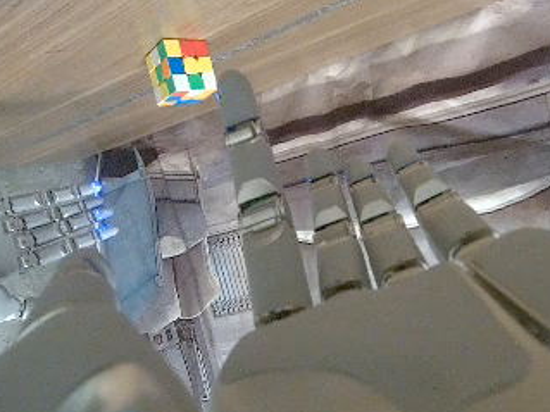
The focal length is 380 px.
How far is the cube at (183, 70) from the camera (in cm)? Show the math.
Real span ≈ 7.4 cm
Edge pixels: (150, 77), (212, 64)
Span in pixels = √((212 − 150)² + (77 − 64)²) = 63 px
Distance from the camera = focal length × real span / span in pixels = 380 × 7.4 / 63 = 44.6 cm
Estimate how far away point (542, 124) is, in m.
0.64
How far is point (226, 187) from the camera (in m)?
0.88
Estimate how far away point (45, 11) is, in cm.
31.4
